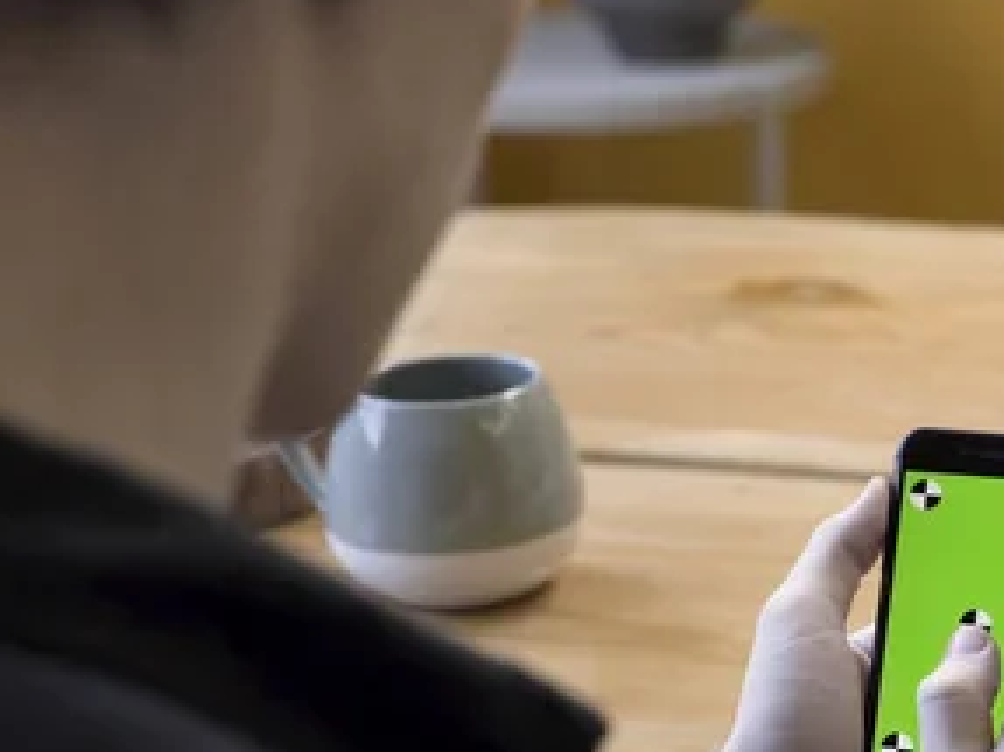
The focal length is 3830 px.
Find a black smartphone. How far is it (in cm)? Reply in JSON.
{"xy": [946, 585], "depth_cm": 125.0}
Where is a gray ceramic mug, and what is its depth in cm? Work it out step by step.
Pixel: (449, 484)
Edge pixels: (302, 487), (578, 473)
Size in the image = sqrt((578 - 302)^2 + (487 - 473)^2) = 276 px
Physical size: about 10.0 cm
Distance = focal length * physical size / size in the image = 3830 * 10.0 / 276 = 138.8 cm
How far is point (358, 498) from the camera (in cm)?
139.2
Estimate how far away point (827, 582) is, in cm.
126.4
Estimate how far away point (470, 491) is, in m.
1.380
